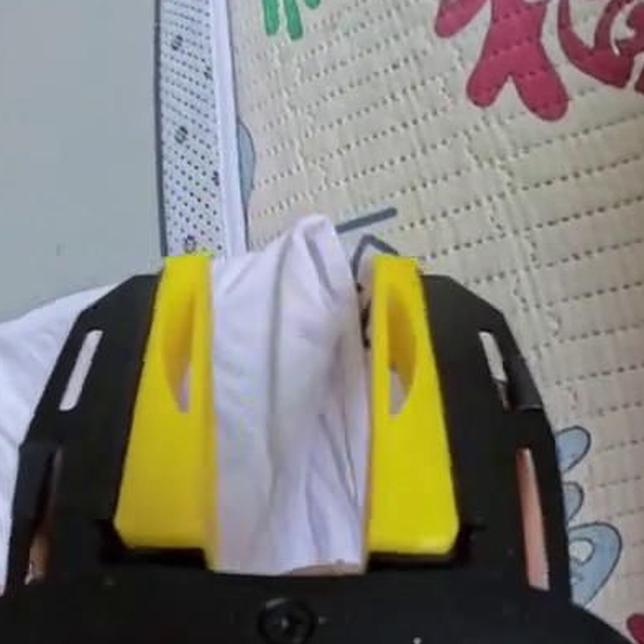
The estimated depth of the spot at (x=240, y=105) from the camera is 28.1 cm.
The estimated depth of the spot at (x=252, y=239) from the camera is 27.8 cm.
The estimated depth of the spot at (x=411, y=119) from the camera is 22.1 cm.
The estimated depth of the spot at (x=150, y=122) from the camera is 30.8 cm.
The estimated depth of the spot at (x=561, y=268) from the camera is 19.0 cm.
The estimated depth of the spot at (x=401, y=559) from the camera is 6.3 cm.
